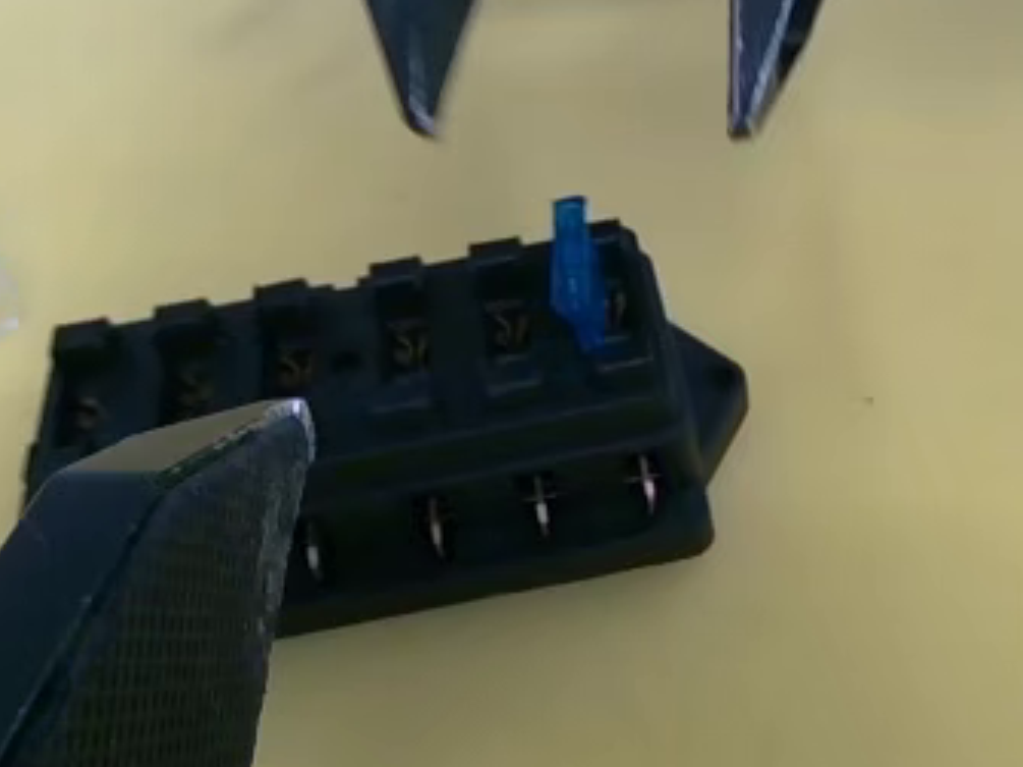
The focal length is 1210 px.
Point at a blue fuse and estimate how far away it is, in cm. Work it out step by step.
Location: (575, 255)
Endpoints: (578, 197), (578, 343)
Span in pixels = 343 - 197 = 146 px
Real span: about 2.1 cm
Distance from the camera = focal length * real span / span in pixels = 1210 * 2.1 / 146 = 17.4 cm
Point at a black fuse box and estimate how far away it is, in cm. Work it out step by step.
Location: (499, 456)
Endpoints: (357, 284), (419, 608)
Span in pixels = sqrt((419 - 357)^2 + (608 - 284)^2) = 330 px
Real span: about 4.7 cm
Distance from the camera = focal length * real span / span in pixels = 1210 * 4.7 / 330 = 17.2 cm
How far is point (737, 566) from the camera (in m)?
0.168
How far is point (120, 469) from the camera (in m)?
0.079
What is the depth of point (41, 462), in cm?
16.7
